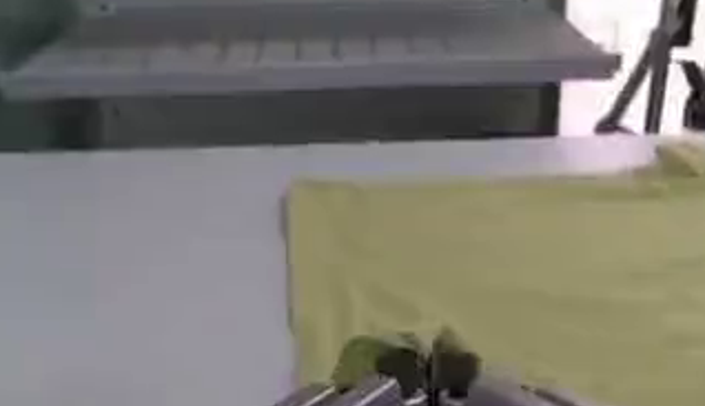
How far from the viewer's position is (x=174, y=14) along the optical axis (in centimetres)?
130.2

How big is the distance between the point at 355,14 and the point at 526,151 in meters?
0.78

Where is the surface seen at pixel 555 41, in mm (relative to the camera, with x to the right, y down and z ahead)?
(322, -256, 1141)

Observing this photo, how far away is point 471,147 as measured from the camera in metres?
0.59

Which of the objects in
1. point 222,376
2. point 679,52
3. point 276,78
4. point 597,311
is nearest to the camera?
point 222,376

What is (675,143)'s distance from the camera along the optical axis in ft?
1.92

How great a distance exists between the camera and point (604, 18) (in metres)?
1.45

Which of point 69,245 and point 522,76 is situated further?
point 522,76

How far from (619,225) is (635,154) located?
13.1 centimetres

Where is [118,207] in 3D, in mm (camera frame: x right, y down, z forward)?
(-160, 3, 511)

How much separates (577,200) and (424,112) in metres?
0.93

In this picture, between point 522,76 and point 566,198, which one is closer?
point 566,198

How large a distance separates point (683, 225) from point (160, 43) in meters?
0.91

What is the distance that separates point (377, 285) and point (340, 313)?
1.32 inches

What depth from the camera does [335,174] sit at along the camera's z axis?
554mm

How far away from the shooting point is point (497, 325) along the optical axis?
0.38 meters

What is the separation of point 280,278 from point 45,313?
126 millimetres

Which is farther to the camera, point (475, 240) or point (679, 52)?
point (679, 52)

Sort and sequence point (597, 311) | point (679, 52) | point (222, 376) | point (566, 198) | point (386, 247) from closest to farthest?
point (222, 376) → point (597, 311) → point (386, 247) → point (566, 198) → point (679, 52)

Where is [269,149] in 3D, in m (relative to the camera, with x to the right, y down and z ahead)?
(-0.067, -0.043, 0.597)

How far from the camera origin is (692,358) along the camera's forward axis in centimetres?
34.7

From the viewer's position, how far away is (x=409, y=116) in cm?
141.1

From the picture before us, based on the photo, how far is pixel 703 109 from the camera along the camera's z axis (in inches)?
47.23
